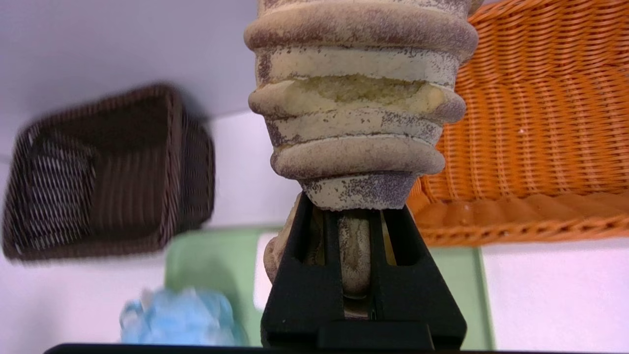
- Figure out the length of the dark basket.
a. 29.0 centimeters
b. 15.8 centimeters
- a
